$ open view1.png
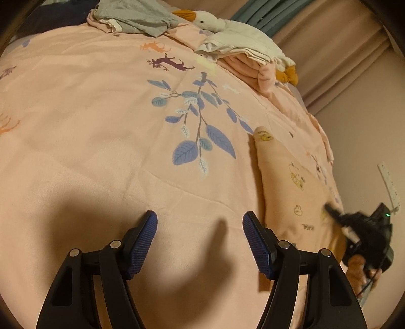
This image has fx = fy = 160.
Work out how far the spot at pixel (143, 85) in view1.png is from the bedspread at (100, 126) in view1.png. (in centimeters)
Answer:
10.2 cm
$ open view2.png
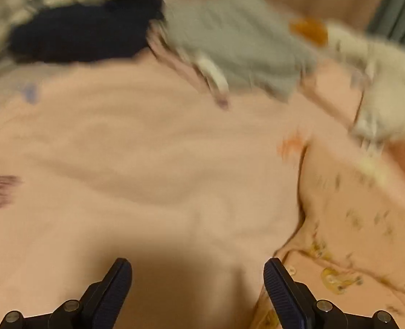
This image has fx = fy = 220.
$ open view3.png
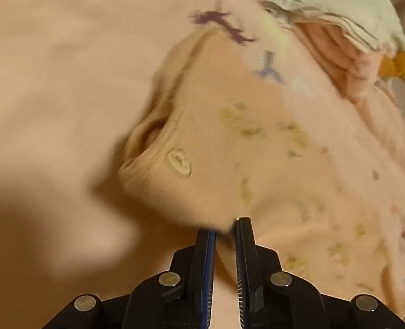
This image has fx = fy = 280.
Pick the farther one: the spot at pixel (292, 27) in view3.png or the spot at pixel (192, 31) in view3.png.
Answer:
the spot at pixel (292, 27) in view3.png
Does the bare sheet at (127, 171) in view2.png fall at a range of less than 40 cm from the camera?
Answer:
yes
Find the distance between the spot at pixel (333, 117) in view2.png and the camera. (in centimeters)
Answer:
38.3 cm
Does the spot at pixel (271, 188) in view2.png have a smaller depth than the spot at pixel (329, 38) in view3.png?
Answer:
yes
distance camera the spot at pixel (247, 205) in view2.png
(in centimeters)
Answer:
20.2 cm
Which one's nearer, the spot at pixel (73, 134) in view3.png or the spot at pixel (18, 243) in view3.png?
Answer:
the spot at pixel (18, 243) in view3.png
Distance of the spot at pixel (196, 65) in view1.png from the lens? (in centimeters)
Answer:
32.6 cm
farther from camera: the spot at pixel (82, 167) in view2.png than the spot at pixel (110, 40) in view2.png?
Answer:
no
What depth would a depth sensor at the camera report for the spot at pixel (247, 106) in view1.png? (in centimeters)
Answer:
35.4 cm
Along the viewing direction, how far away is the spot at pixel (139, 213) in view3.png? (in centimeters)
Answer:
17.2 cm
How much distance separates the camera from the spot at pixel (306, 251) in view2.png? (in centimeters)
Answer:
17.8 cm
